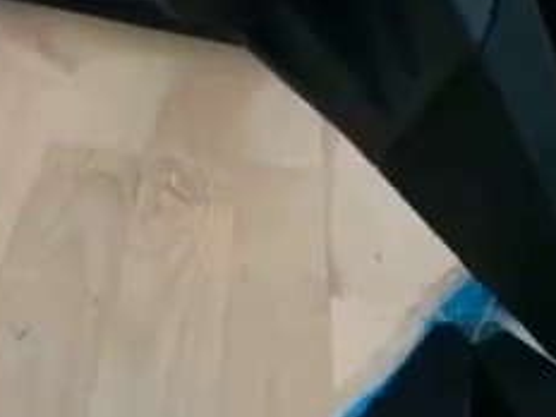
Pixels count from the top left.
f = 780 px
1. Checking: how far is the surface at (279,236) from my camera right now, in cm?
approx. 38.5 centimetres
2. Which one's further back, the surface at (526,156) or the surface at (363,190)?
the surface at (363,190)
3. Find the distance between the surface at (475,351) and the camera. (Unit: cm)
approx. 9.2 centimetres
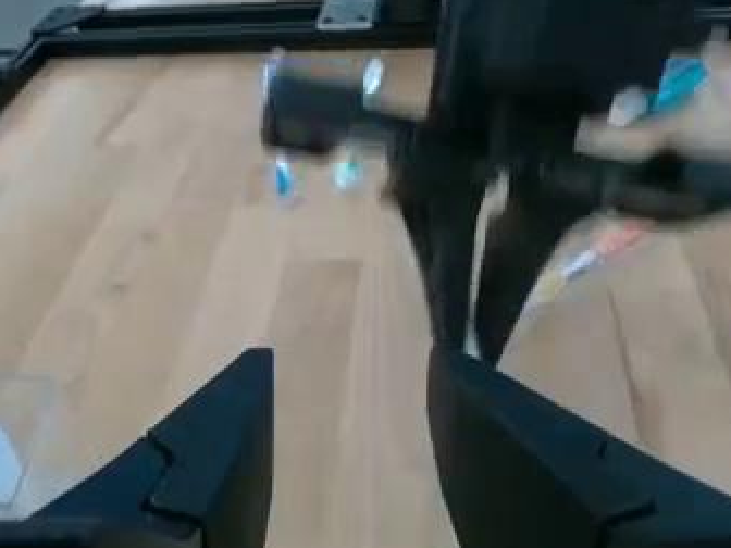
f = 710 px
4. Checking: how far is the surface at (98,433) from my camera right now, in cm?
approx. 34.9 centimetres
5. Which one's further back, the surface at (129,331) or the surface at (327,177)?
the surface at (327,177)
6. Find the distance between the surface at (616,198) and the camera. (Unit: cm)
approx. 26.7 centimetres
